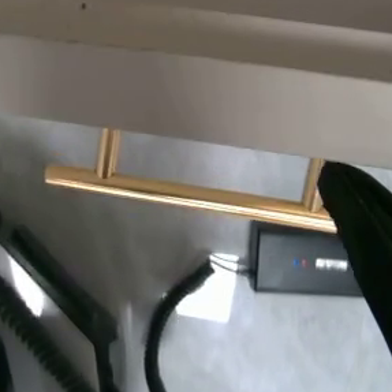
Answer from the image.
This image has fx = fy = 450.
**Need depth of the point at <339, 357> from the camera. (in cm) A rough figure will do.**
roughly 79 cm

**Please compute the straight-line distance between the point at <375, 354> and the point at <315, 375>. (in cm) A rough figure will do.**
roughly 10 cm

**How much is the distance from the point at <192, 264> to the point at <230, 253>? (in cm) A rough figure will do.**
roughly 6 cm

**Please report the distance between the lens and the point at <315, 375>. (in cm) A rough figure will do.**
roughly 80 cm

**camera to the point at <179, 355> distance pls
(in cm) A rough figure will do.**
roughly 78 cm

